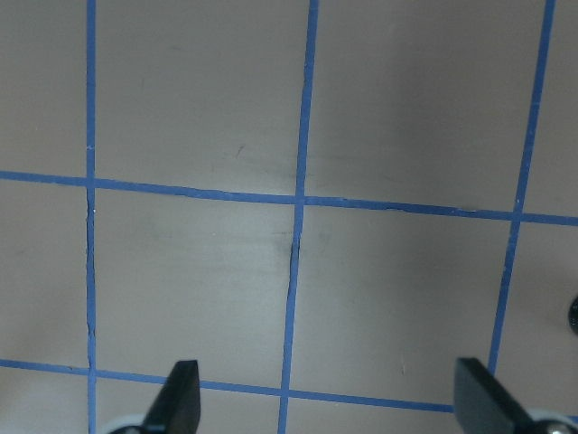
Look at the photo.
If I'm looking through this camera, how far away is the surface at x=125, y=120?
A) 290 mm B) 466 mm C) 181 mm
B
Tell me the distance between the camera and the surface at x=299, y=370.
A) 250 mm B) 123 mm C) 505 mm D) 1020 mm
C
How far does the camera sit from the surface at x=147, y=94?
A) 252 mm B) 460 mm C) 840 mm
B
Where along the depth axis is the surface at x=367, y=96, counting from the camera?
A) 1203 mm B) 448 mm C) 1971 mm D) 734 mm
B
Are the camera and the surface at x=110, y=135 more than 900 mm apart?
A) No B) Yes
A
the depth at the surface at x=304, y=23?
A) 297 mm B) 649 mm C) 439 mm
C
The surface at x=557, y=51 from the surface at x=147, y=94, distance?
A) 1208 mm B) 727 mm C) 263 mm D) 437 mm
D
